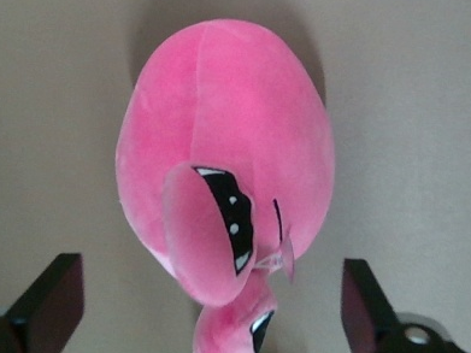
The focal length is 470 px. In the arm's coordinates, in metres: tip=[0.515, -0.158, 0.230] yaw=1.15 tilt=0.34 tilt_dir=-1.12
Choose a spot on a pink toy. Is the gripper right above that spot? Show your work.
Pink toy: pixel (227, 152)
Spot straight below the gripper: (232, 240)
Gap right in the image ~ -0.011 m
Gap up in the image ~ 0.022 m
Image right, in the arm's axes = (cos(yaw), sin(yaw)) = (cos(1.15), sin(1.15)) = (0.408, 0.913)
Image up, in the arm's axes = (-sin(yaw), cos(yaw)) = (-0.913, 0.408)
Move = gap right * image right + gap up * image up = -0.011 * (0.408, 0.913) + 0.022 * (-0.913, 0.408) = (-0.025, -0.001) m
Target = tip + move = (0.515, -0.158) + (-0.025, -0.001) = (0.490, -0.159) m
Distance to move = sqrt((-0.025)**2 + (-0.001)**2) = 0.025 m
Lined up (within 0.02 m)? 0.025 >= 0.02, so no
